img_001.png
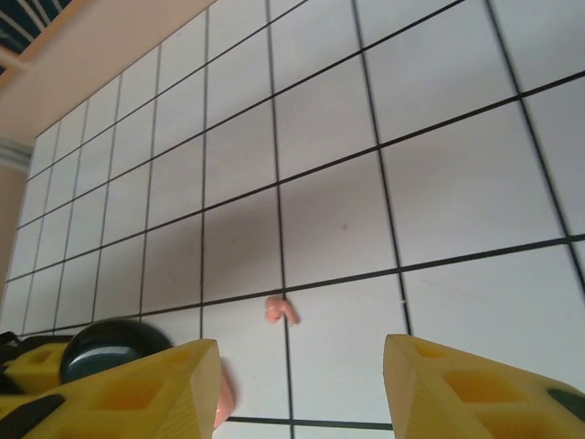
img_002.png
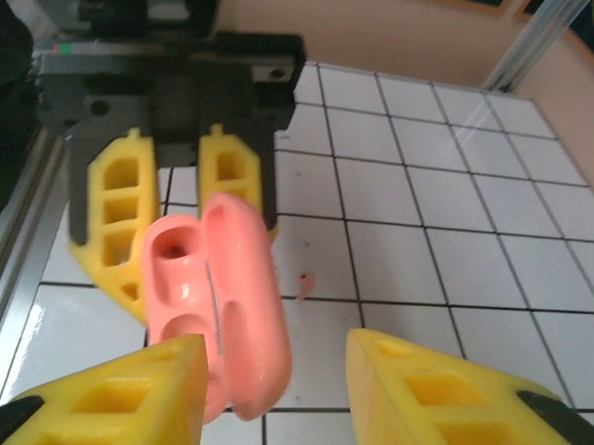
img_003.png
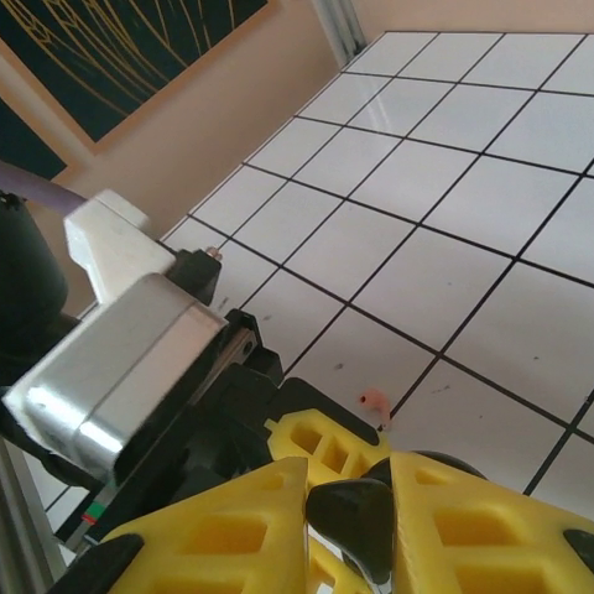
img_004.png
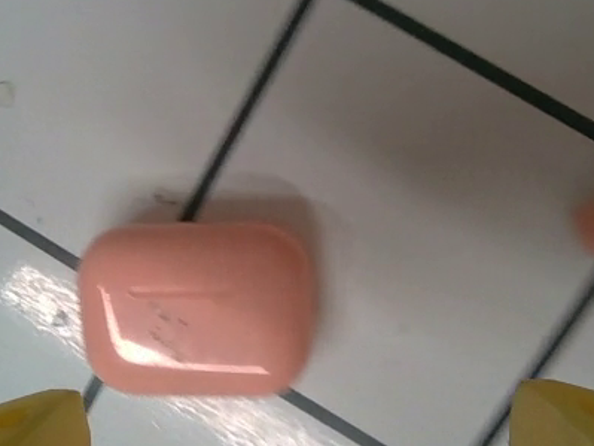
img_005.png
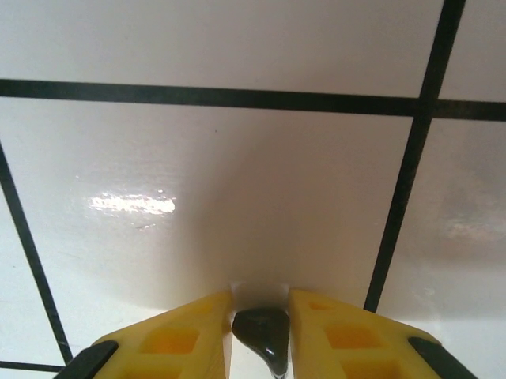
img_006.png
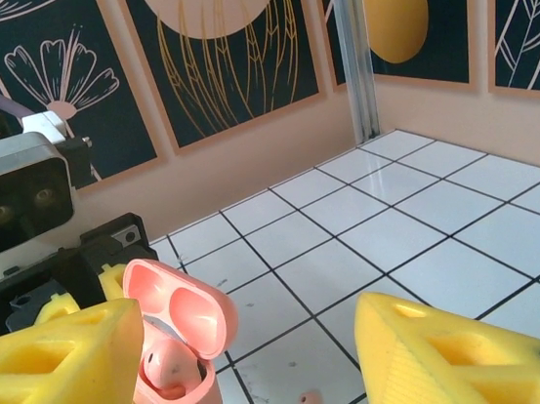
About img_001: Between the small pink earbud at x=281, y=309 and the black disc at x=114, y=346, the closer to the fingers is the black disc.
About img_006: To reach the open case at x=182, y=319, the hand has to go left.
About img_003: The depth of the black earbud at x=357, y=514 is 9 cm.
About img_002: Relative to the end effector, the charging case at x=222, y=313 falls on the left.
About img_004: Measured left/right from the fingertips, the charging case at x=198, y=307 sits 2 cm left.
